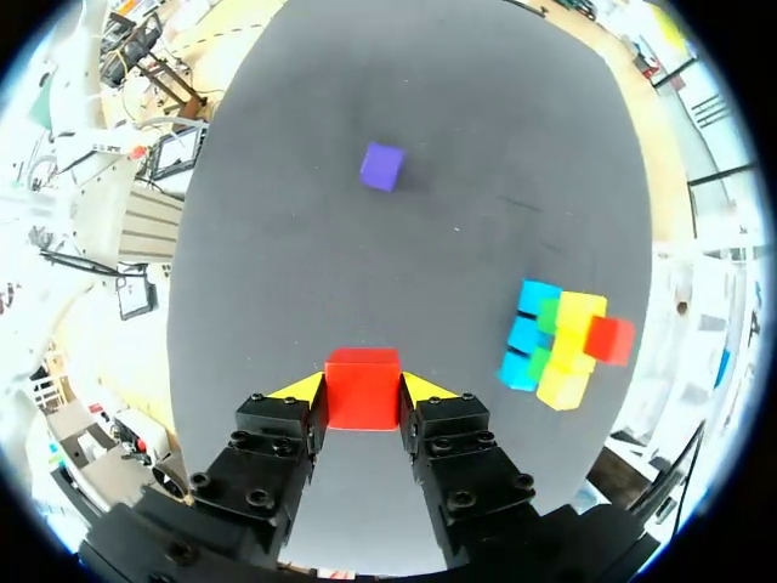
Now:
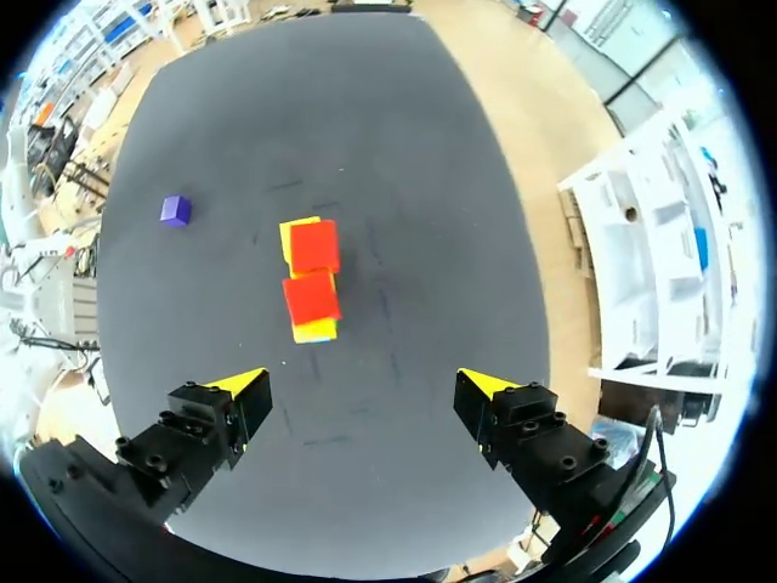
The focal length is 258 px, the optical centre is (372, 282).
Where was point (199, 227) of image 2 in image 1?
[409, 202]
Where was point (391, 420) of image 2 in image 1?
[521, 455]
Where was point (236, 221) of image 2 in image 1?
[469, 219]
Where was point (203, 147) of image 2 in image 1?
[419, 91]
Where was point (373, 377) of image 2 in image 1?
[532, 419]
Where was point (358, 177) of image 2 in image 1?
[584, 230]
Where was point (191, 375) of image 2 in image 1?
hidden
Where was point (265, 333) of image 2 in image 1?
[467, 364]
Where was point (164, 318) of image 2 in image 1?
[317, 305]
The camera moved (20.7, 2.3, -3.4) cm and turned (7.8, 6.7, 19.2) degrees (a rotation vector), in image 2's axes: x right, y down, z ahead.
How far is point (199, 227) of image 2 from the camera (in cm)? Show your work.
Match in image 1: (409, 202)
Lens distortion: too large to triangulate
Depth by eye: about 26.7 cm
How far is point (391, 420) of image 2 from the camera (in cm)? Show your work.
Match in image 1: (521, 455)
Lens distortion: too large to triangulate
Depth by eye: about 25.9 cm
